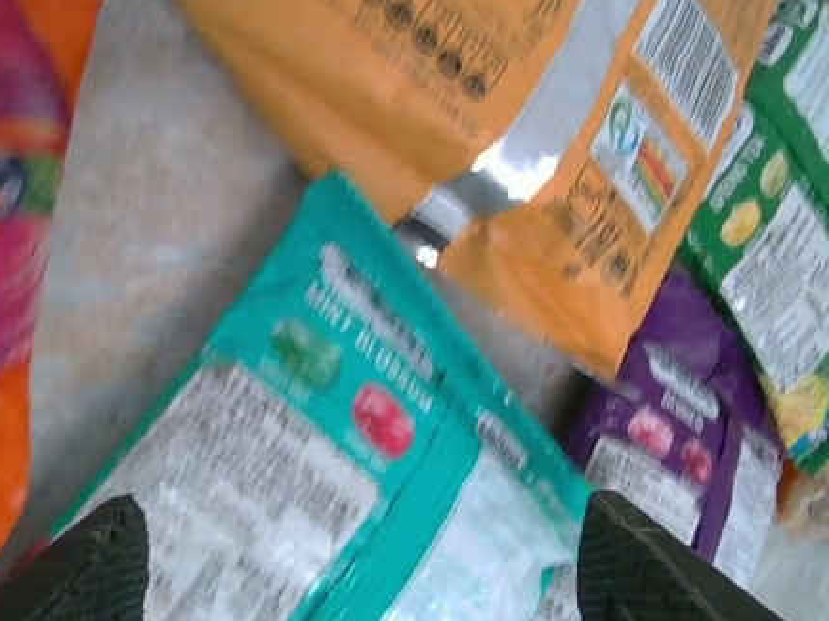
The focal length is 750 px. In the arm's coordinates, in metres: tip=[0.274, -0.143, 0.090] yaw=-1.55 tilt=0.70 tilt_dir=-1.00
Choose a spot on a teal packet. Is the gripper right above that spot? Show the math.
Teal packet: pixel (251, 472)
Where the gripper would land: (165, 404)
Offset right in the picture: about 0.015 m
Offset up in the picture: about -0.015 m
Picture right, in the arm's axes = (cos(yaw), sin(yaw)) = (cos(-1.55), sin(-1.55)) = (0.021, -1.000)
Picture up, in the arm's axes = (-sin(yaw), cos(yaw)) = (1.000, 0.021)
Move = offset right * picture right + offset up * picture up = 0.015 * (0.021, -1.000) + (-0.015) * (1.000, 0.021) = (-0.015, -0.015) m
New position = tip + move = (0.274, -0.143) + (-0.015, -0.015) = (0.259, -0.158) m
Length of the move = sqrt((-0.015)^2 + (-0.015)^2) = 0.021 m
Lined up (within 0.02 m)? 0.021 >= 0.02, so no
